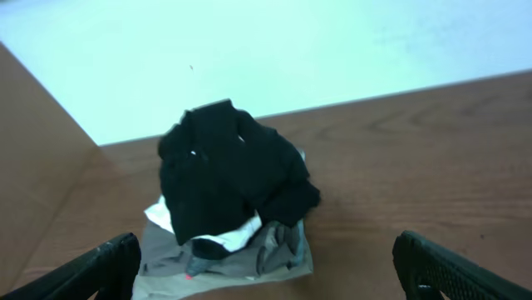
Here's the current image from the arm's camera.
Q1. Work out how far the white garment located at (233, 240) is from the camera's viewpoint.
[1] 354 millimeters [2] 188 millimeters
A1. [1]

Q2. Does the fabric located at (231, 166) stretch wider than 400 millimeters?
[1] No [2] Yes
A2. [1]

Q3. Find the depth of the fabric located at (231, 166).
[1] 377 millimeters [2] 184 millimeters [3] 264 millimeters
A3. [1]

